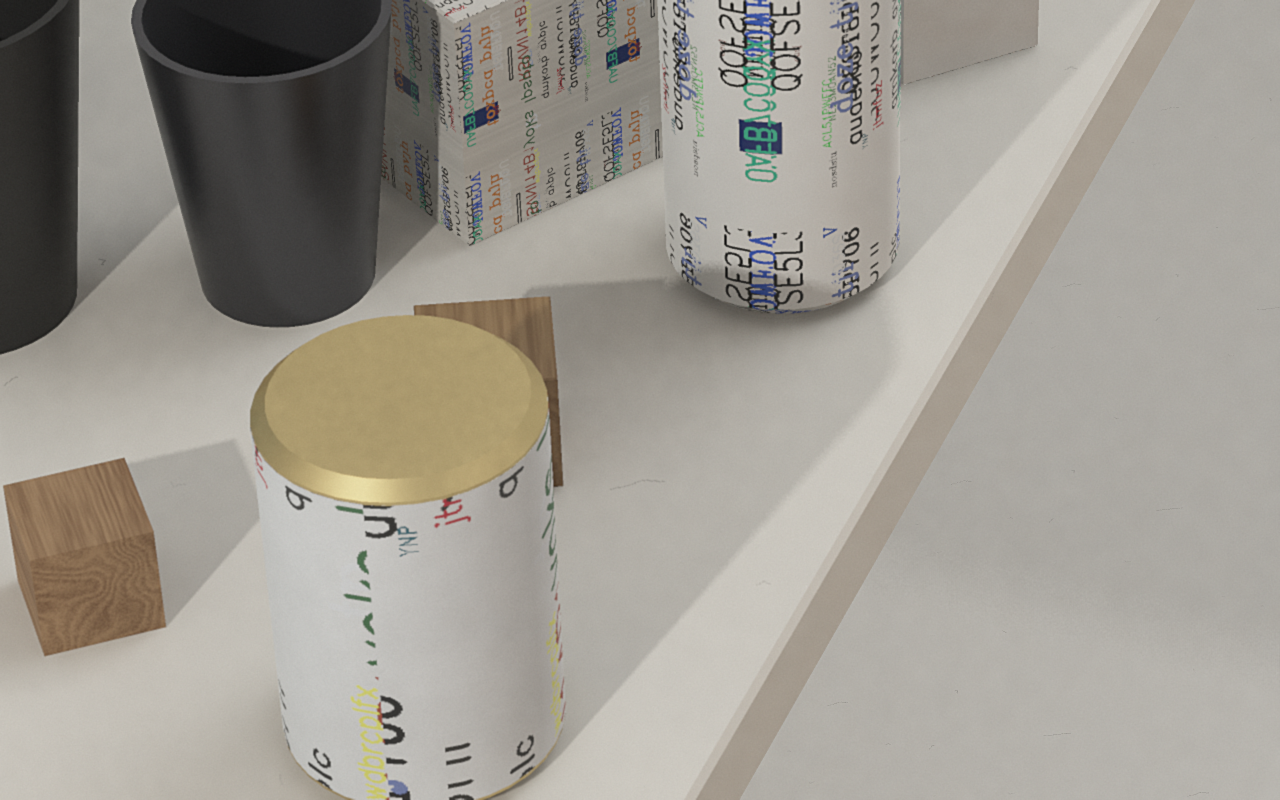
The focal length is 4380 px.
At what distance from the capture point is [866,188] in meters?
1.264

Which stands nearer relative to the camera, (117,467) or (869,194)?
(117,467)

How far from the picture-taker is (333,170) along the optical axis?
125.4 cm

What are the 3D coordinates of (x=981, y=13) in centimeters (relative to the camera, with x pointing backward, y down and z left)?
(-137.6, -12.1, -10.7)

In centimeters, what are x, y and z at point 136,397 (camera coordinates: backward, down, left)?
(-126.5, -0.1, 14.5)

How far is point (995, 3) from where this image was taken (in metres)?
1.376

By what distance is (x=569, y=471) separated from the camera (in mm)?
1232

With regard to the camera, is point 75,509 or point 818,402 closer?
point 75,509

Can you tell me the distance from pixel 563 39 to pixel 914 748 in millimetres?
1284

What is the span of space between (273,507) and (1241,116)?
2.027m

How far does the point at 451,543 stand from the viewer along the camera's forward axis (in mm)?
1067

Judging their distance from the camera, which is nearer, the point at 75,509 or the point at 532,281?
the point at 75,509

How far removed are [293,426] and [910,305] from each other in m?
0.272

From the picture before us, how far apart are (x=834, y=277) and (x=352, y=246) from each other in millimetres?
141

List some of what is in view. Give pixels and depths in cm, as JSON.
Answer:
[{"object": "cube", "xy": [85, 556], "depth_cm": 116.2}]

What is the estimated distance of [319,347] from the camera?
3.606 ft

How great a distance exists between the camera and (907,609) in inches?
103.54

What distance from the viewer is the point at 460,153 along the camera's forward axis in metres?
1.298
